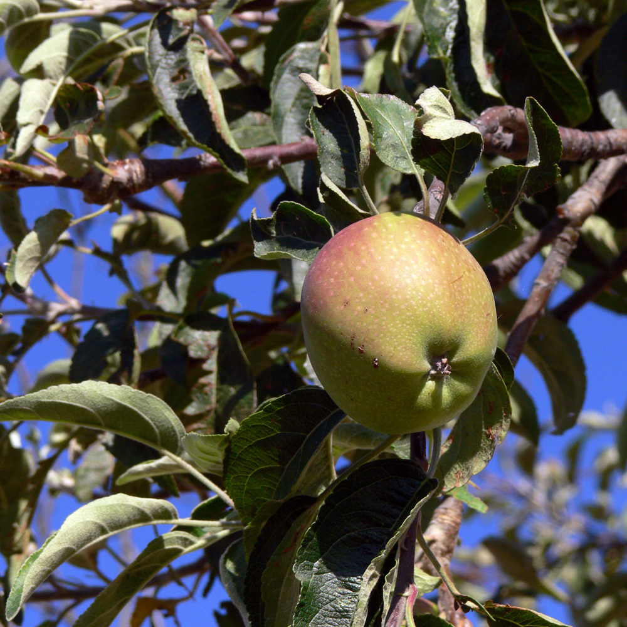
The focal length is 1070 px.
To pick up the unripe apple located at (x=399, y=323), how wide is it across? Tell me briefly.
Probably around 0.064 meters.
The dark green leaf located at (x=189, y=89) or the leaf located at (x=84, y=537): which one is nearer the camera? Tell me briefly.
The leaf is nearer the lens.
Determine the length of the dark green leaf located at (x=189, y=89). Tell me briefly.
It's 0.077 meters long.
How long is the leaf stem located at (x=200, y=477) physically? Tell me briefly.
Somewhere around 0.033 meters.
